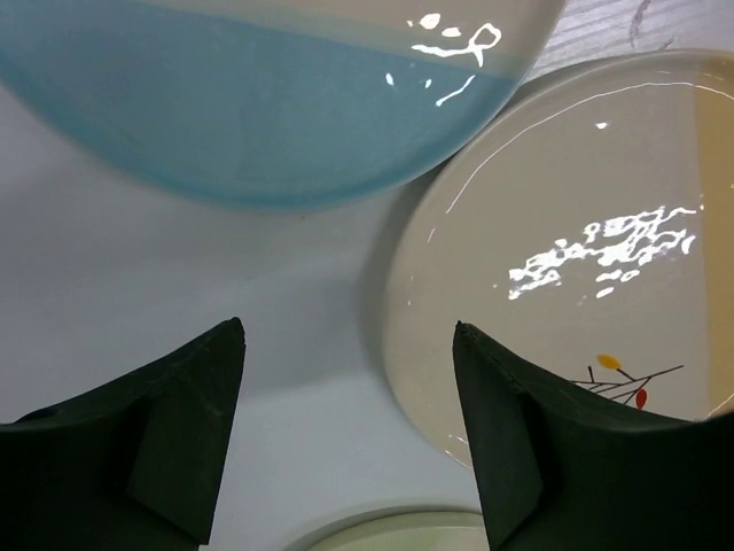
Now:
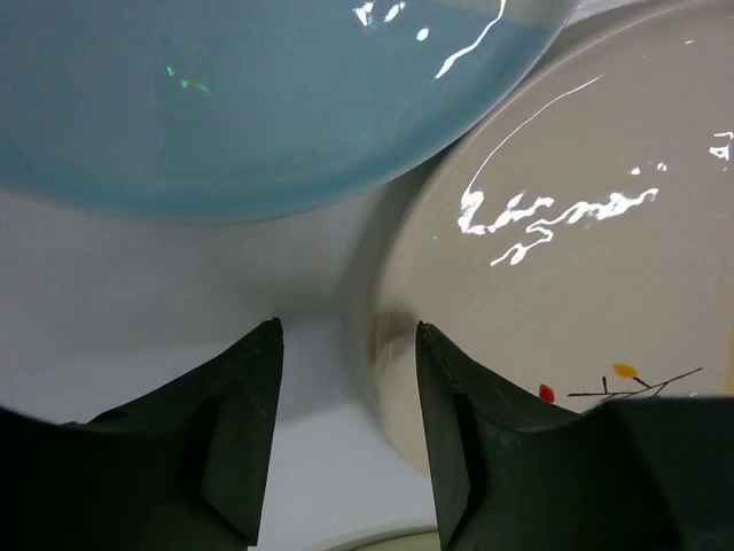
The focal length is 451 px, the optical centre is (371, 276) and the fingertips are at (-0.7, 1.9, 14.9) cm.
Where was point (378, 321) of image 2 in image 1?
[389, 300]
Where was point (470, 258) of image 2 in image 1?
[463, 253]
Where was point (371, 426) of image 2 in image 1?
[385, 395]
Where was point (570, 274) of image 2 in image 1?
[550, 272]
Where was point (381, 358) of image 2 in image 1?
[390, 334]
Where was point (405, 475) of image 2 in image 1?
[416, 446]
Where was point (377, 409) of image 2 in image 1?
[390, 379]
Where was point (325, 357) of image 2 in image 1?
[346, 331]
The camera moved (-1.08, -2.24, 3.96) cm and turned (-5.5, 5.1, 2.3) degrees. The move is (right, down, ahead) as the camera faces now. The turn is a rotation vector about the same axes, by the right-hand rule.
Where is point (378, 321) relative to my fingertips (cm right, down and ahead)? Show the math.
In image 1: (389, 300)
Lens distortion: small
Corrected for the turn = (389, 300) rotated by (5.5, -5.1, -2.3) degrees = (349, 257)
Disparity in y = 257 − 321 = -64 px
Pixels from centre = 257 − 276 = -19 px
Depth = (focal length × move down − pixels from centre × move ahead) / disparity = (451 × (-2.24) − (-19) × 3.96) / (-64) = (-1010.24 − (-75.24)) / (-64) = -935 / (-64) = 14.6 cm
Right of the camera = (x − centre x) × depth / focal length = (378 − 371) × 14.6 / 451 = 0.2 cm
Down from the camera = (y − centre y) × depth / focal length = (321 − 276) × 14.6 / 451 = 1.5 cm
From the fingertips = (right, down, depth) − fingertips = (0.2, 1.5, 14.6) − (-0.7, 1.9, 14.9) = (0.9, -0.4, -0.3) cm
Between the fingers? yes
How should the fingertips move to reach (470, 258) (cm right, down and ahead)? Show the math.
In image 1: (463, 253)
Lens distortion: small
Corrected for the turn = (463, 253) rotated by (5.5, -5.1, -2.3) degrees = (421, 207)
Disparity in y = 207 − 258 = -51 px
Pixels from centre = 207 − 276 = -69 px
Depth = (focal length × move down − pixels from centre × move ahead) / disparity = (451 × (-2.24) − (-69) × 3.96) / (-51) = (-1010.24 − (-273.24)) / (-51) = -737 / (-51) = 14.5 cm
Right of the camera = (x − centre x) × depth / focal length = (470 − 371) × 14.5 / 451 = 3.2 cm
Down from the camera = (y − centre y) × depth / focal length = (258 − 276) × 14.5 / 451 = -0.6 cm
From the fingertips = (right, down, depth) − fingertips = (3.2, -0.6, 14.5) − (-0.7, 1.9, 14.9) = (3.9, -2.5, -0.4) cm
Between the fingers? no
